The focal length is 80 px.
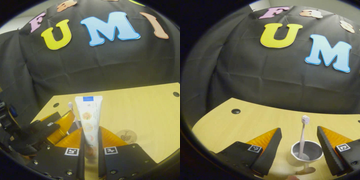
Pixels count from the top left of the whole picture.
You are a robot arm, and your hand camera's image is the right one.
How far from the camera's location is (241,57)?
0.604m

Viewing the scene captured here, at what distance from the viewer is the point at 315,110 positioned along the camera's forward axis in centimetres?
55.4

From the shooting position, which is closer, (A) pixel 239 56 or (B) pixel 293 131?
(B) pixel 293 131

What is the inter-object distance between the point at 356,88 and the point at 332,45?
1.627ft

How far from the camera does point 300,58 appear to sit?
497 mm

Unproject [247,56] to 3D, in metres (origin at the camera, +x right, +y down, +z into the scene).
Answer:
(-0.206, -0.298, 0.590)

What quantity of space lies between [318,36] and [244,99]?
849 mm

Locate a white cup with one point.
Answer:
(306, 152)

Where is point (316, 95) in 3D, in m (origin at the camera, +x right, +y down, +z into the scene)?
(0.342, 0.050, 0.526)

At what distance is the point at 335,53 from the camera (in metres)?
0.398

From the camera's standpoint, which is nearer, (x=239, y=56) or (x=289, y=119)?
(x=289, y=119)

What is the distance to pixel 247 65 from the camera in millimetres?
604

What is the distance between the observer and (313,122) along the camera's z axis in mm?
386

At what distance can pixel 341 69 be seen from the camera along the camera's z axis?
1.354 feet

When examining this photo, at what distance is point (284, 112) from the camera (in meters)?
0.511

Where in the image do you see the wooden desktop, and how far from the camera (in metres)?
(249, 125), 0.365 metres

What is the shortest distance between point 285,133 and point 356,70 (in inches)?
29.93

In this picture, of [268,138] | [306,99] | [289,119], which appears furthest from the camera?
[306,99]

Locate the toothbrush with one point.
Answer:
(303,135)

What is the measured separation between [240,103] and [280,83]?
34.5 centimetres
